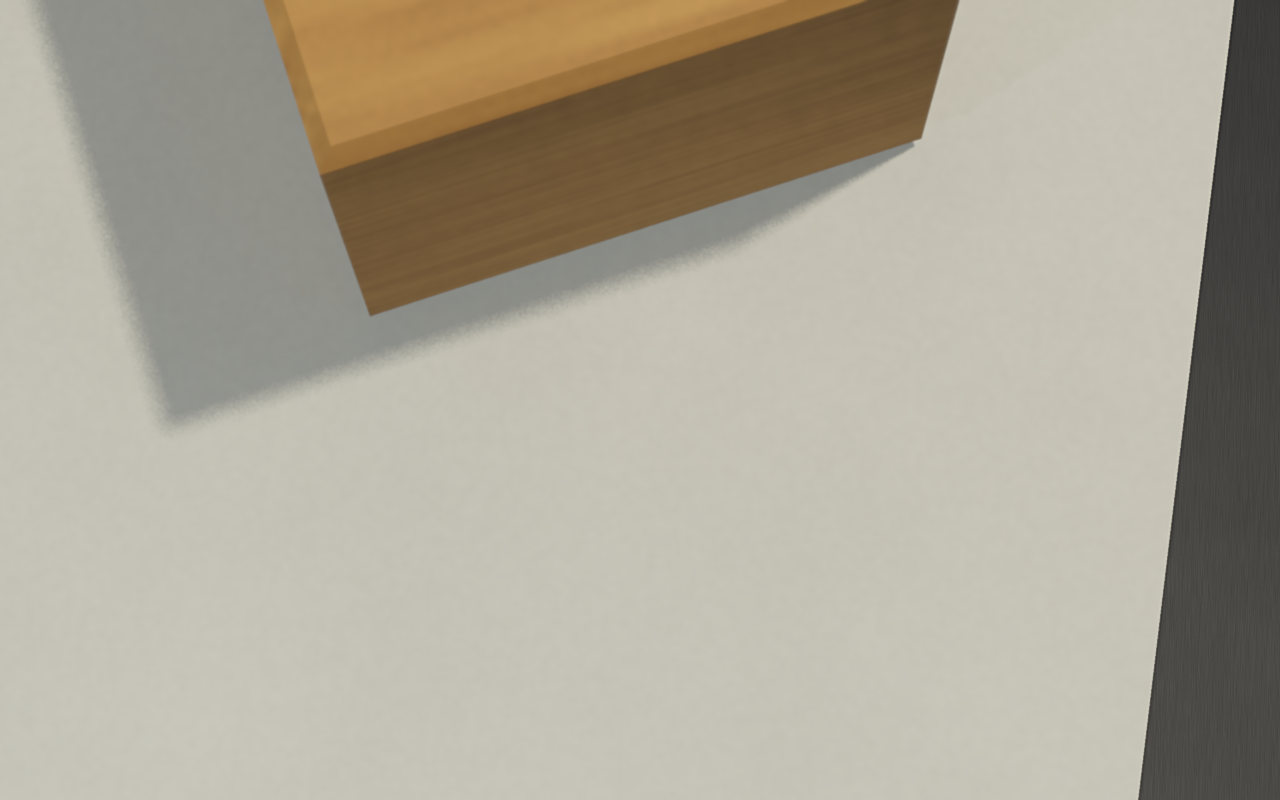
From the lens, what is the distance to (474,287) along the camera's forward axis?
0.827 ft

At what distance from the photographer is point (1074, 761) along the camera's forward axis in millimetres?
245

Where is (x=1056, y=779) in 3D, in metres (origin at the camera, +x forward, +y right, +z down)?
(0.245, 0.028, 0.026)

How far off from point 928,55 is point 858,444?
31 millimetres

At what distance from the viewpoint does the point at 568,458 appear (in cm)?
25.0

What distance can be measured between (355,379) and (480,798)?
3.1 centimetres

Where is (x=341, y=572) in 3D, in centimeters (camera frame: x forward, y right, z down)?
(24.8, -2.1, 1.2)

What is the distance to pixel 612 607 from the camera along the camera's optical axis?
24.8cm

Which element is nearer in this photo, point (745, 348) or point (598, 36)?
point (598, 36)

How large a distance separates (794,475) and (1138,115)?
0.036 metres

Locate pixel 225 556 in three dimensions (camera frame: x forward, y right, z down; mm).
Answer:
(248, -29, 11)

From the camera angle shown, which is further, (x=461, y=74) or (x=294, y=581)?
(x=294, y=581)

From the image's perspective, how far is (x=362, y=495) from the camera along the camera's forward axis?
249 mm

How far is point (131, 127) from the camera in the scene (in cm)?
25.4

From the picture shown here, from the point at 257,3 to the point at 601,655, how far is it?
53 millimetres

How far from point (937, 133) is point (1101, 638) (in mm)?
38

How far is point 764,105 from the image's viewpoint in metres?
0.230

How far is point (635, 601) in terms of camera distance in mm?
248

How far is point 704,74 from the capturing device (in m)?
0.219

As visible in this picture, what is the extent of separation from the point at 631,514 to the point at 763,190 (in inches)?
0.98
